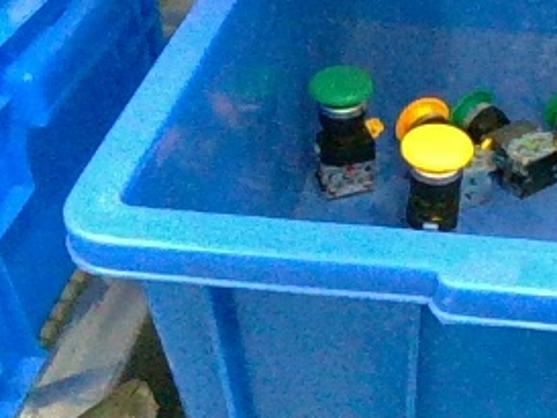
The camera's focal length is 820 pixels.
- Am I right that the spot at x=294, y=105 is closer to the camera than the spot at x=360, y=19, or not? (yes/no)
= Yes.
- between the spot at x=282, y=363 and the spot at x=47, y=117 which is further from camera
= spot at x=47, y=117
- How far away does the spot at x=256, y=262 sit from the point where this was shot (centimeters)? Leave out the unit.
= 24.0
- From this vantage point, how far off is the spot at x=266, y=298 (centimeters)? Leave out the unit.
= 26.7
- Between the spot at x=266, y=298 and the spot at x=47, y=117, how far is it (centimeters)? Leave out the unit.
= 17.2
- What's the 3D distance the spot at x=294, y=105 to the spot at x=282, y=363 (centimeters)? Leave out the unit.
= 24.1
- depth of the spot at x=335, y=245
(in centimeters) Leave out the unit.
= 23.9
